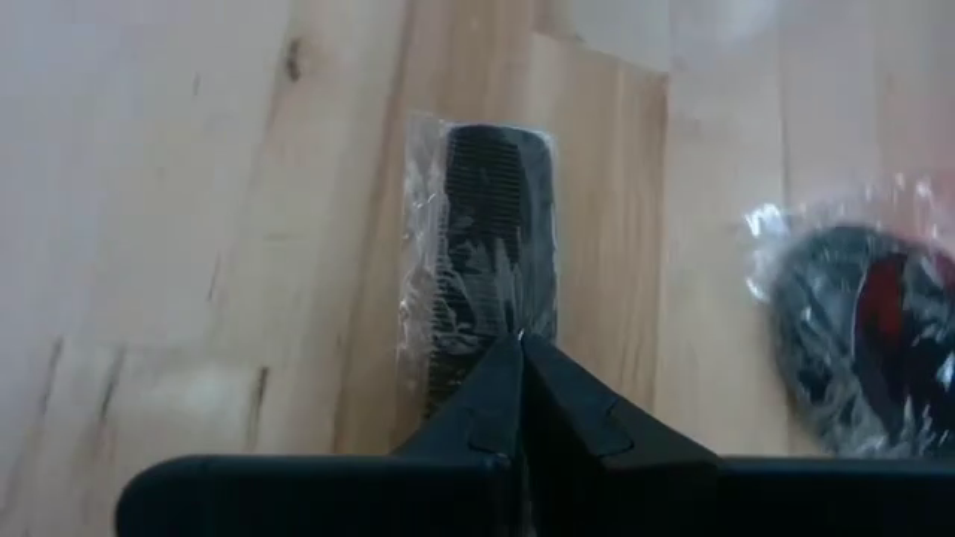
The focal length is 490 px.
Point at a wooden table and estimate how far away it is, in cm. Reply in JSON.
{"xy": [181, 223], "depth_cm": 8.9}
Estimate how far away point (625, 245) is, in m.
0.115
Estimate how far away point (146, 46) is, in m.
0.091
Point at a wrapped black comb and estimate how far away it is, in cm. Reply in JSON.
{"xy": [484, 255], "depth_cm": 10.6}
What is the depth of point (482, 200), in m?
0.108
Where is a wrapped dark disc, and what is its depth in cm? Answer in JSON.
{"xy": [864, 334], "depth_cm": 12.5}
